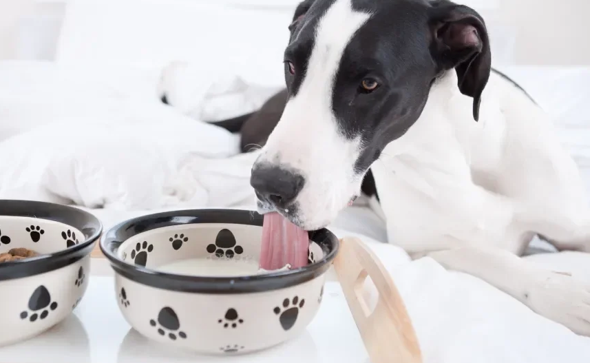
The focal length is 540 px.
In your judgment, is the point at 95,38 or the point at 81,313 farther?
the point at 95,38

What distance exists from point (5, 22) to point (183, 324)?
10.6 feet

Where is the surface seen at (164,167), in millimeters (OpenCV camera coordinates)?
(-340, -36, 1393)

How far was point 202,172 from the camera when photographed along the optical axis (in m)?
1.53

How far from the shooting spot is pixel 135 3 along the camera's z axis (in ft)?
8.87

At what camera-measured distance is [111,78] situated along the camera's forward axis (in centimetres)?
225

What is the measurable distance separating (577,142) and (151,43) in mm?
1930

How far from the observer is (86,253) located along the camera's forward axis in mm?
605

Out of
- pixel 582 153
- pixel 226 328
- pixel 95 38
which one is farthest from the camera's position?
pixel 95 38

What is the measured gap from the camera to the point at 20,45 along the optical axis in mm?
3004

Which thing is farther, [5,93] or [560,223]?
[5,93]

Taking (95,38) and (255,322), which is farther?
(95,38)

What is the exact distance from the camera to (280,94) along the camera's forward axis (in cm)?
189

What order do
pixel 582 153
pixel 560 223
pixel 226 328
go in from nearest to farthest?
pixel 226 328 < pixel 560 223 < pixel 582 153

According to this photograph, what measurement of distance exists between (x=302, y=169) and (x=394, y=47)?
251 millimetres

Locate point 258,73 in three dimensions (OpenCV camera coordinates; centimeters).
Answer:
(-16, -48, 241)

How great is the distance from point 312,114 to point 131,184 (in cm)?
63

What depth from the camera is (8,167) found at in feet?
3.96

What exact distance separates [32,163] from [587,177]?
1.48m

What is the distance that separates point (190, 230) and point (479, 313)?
1.41ft

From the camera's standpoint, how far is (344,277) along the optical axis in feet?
2.66

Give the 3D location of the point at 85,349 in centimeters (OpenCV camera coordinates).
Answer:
(-22, 18, 56)

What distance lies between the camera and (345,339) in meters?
0.62
